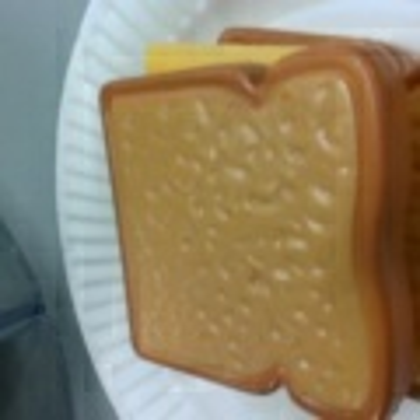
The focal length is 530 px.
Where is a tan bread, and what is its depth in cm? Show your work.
Position in the image: (260, 222)
Edge pixels: (253, 77), (262, 388)
Span in pixels = sqrt((262 - 253)^2 + (388 - 77)^2) = 311 px
Physical span ≈ 7.4 cm
Distance from the camera = focal length * physical span / span in pixels = 530 * 7.4 / 311 = 12.6 cm
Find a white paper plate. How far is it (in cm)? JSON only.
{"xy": [113, 33], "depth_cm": 17.4}
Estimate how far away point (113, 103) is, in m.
0.144
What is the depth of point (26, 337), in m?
0.266
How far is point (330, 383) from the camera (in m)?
0.120
